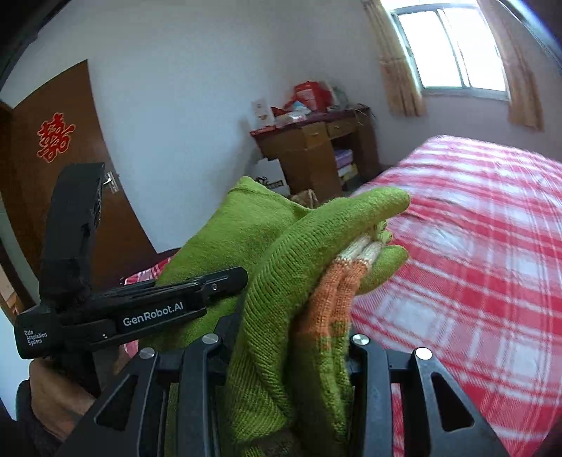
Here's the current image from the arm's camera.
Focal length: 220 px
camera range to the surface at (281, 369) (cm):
7.3
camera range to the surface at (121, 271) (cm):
127.6
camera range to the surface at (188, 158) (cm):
149.8
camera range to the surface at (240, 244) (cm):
17.6
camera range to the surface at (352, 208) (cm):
9.9
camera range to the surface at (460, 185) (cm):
38.7
